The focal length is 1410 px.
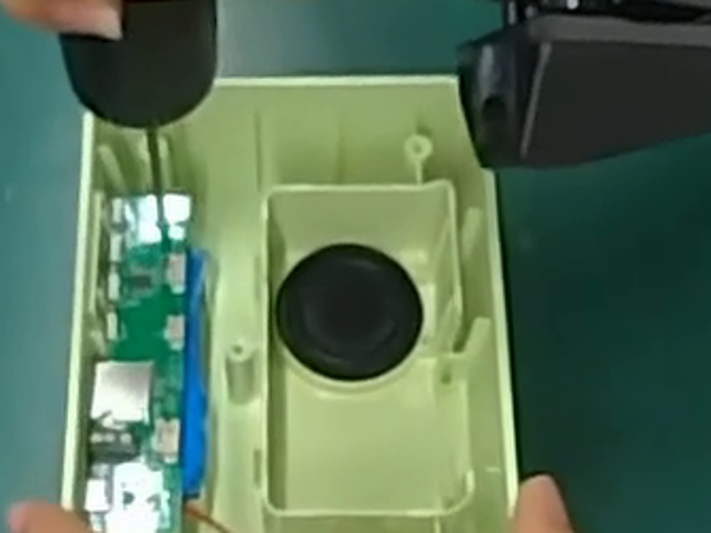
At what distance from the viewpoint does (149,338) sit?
1.169ft

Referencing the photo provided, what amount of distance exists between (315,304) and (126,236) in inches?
2.23

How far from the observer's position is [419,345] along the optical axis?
1.262 feet

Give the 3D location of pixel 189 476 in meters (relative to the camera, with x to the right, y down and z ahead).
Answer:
(-0.041, 0.052, 0.345)

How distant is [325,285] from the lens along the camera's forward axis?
38.9 centimetres

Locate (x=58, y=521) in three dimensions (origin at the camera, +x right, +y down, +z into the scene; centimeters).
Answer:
(-6.5, 5.6, 30.3)

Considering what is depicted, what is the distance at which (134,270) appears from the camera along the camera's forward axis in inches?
14.25

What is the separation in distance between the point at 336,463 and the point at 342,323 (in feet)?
0.13

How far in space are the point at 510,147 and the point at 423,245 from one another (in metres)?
0.12

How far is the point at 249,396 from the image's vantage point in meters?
0.38

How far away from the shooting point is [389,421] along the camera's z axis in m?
0.38

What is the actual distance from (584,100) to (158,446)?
134mm

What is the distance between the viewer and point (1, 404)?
37.8 centimetres

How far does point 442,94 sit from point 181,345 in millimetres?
95

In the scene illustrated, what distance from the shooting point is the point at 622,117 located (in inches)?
11.24

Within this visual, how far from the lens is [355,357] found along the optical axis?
38.1 centimetres

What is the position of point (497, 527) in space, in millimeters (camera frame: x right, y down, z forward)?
(35, 66, 360)

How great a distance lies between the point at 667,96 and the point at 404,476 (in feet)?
0.43
